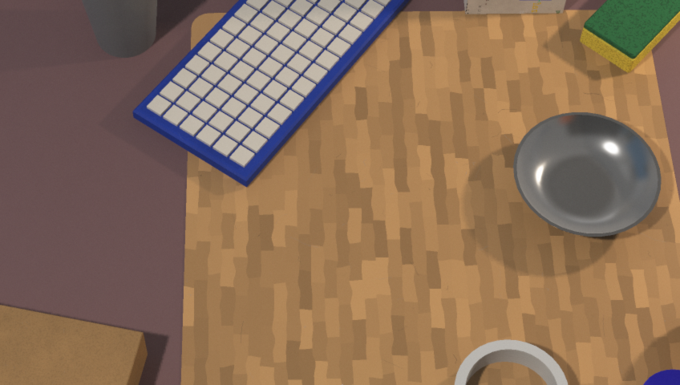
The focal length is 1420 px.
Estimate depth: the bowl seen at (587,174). 1.28 m
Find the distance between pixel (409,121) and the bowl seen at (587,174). 0.17 m
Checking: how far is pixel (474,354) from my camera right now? 1.16 m
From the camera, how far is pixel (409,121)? 1.31 m
